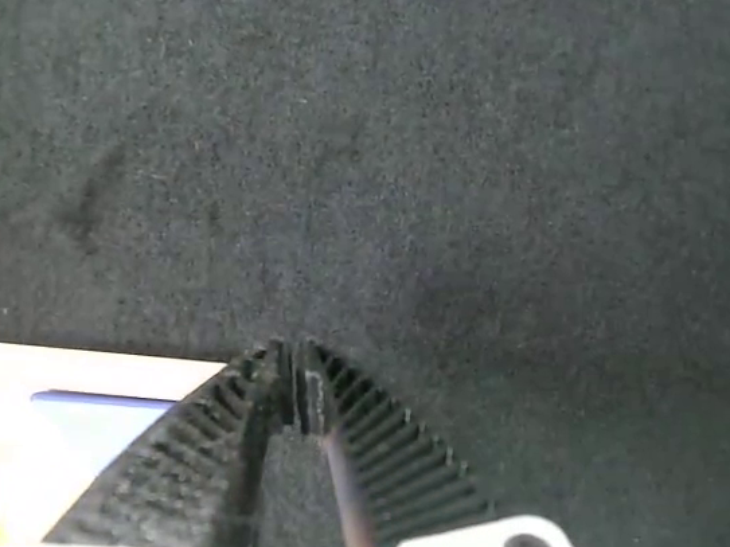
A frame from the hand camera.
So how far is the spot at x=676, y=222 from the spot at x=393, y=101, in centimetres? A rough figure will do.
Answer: 8 cm
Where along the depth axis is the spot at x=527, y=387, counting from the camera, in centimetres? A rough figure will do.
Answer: 17 cm
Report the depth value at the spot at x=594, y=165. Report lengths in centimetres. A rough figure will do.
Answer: 17 cm
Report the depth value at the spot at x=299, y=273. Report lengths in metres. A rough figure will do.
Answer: 0.17 m
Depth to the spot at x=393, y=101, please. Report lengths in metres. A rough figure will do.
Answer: 0.17 m
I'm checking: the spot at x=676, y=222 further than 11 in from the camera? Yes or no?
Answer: No
